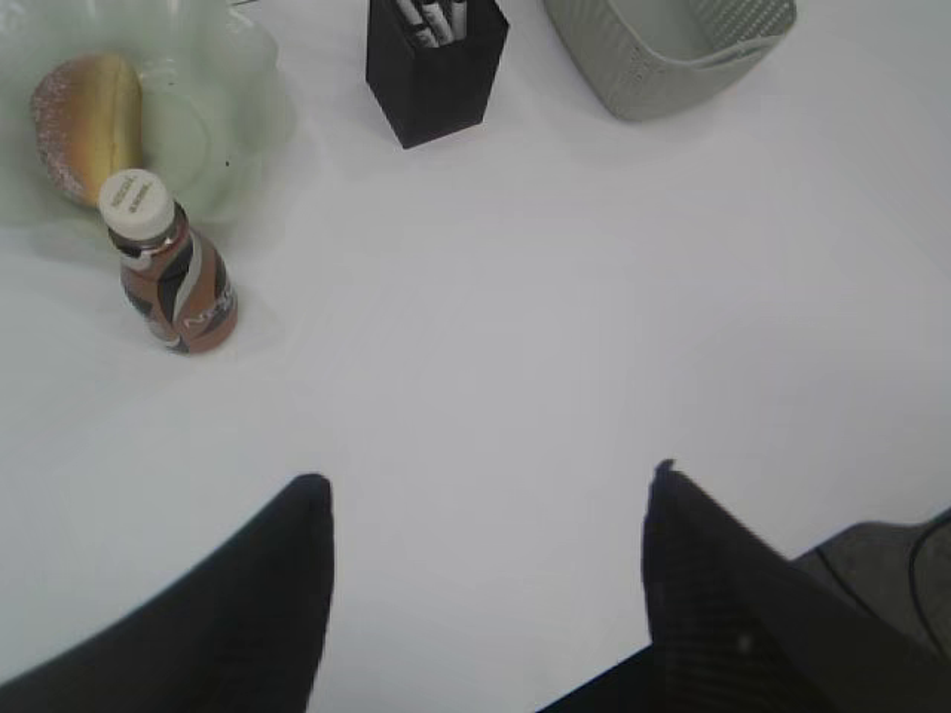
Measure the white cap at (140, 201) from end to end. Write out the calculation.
Real size ≈ 3.1 cm
Endpoints: (107, 224), (164, 186)
Size in pixels = sqrt((164 - 107)^2 + (224 - 186)^2) = 69 px
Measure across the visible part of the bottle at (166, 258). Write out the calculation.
Real size ≈ 5.1 cm
Endpoints: (125, 288), (200, 235)
Size in pixels = sqrt((200 - 125)^2 + (288 - 235)^2) = 92 px
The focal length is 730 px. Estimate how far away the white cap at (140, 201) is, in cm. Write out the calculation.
Distance from the camera = focal length * real size / size in pixels = 730 * 3.1 / 69 = 32.8 cm
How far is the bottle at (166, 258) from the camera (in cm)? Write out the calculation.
Distance from the camera = focal length * real size / size in pixels = 730 * 5.1 / 92 = 40.5 cm
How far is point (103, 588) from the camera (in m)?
0.436
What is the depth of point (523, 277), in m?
0.556
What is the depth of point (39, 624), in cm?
42.4
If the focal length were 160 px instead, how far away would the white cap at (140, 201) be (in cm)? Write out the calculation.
Distance from the camera = focal length * real size / size in pixels = 160 * 3.1 / 69 = 7.2 cm
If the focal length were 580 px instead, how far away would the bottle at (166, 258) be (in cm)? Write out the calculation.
Distance from the camera = focal length * real size / size in pixels = 580 * 5.1 / 92 = 32.2 cm
